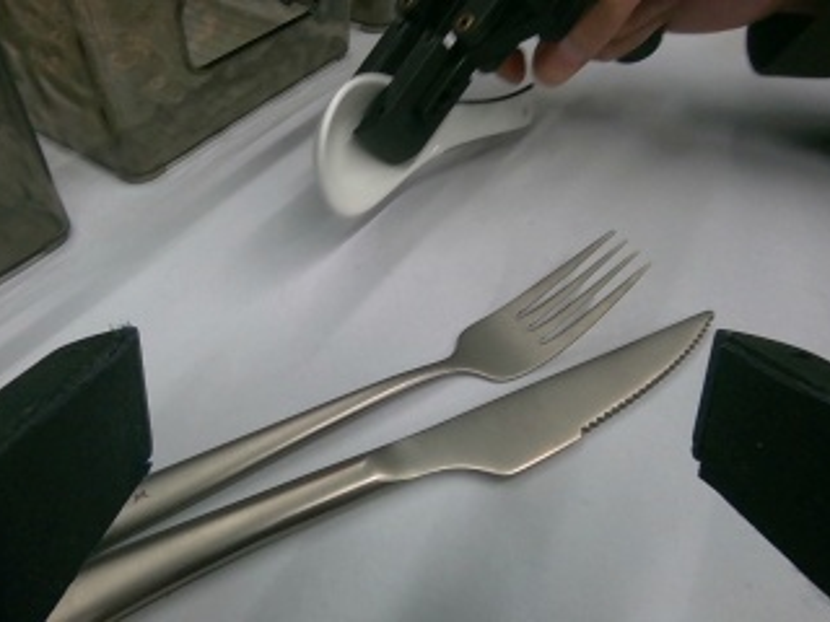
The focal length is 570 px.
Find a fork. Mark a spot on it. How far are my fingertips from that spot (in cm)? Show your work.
Where the fingertips would meet: at (418, 348), depth ≈ 11.4 cm
Fork: at (522, 335), depth ≈ 18.3 cm
Ahead = object depth - fingertip depth = 18.3 - 11.4 = 6.9 cm
Right of the fingertips ≈ 4.0 cm
Down from the fingertips ≈ 0.0 cm
Straight-line distance = sqrt(ahead^2 + right^2 + down^2) = sqrt(6.9^2 + 4.0^2 + 0.0^2) = 8.0 cm
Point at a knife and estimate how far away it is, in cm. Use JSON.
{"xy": [501, 436], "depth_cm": 15.8}
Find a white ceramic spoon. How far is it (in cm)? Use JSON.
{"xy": [356, 177], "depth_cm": 19.5}
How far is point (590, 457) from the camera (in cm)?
15.7
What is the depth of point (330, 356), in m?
0.174
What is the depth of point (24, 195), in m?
0.177
